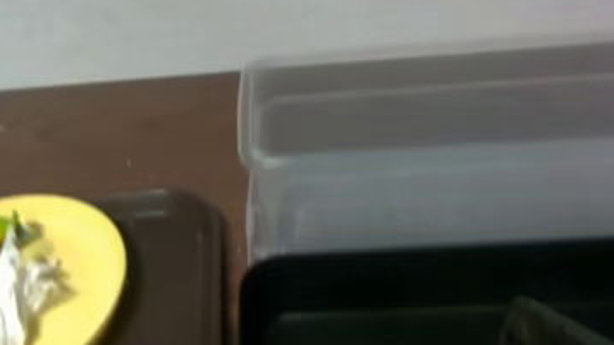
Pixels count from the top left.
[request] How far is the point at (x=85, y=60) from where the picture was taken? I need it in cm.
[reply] 59.2 centimeters, roughly.
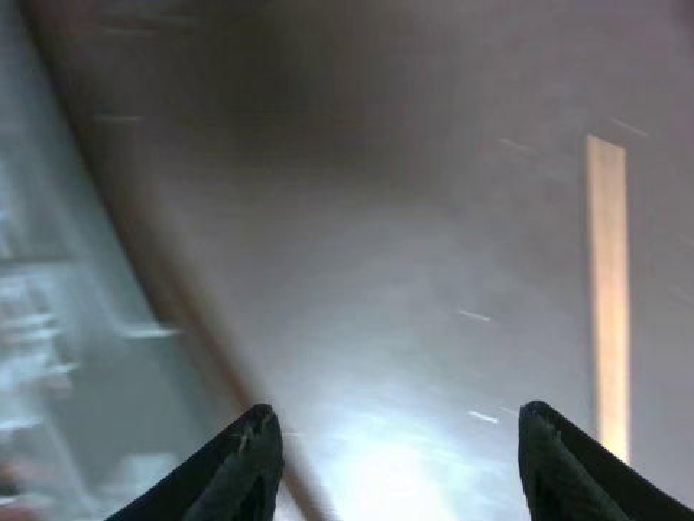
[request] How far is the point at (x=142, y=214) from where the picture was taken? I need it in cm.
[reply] 21.6 centimeters, roughly.
